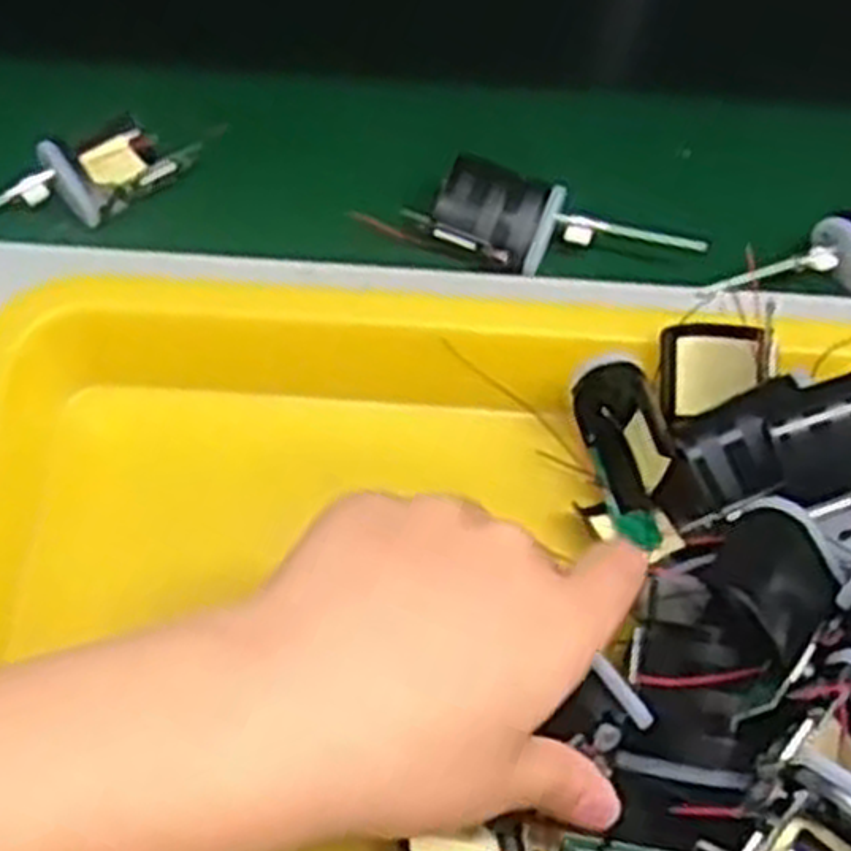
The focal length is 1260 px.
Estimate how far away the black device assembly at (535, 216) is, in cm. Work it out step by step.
Endpoints: (353, 214), (708, 248)
Real size ≈ 12.6 cm
Apparent size = √((708 − 353)² + (248 − 214)²) = 357 px
Distance from the camera = focal length × real size ÷ apparent size = 1260 × 12.6 ÷ 357 = 44.5 cm
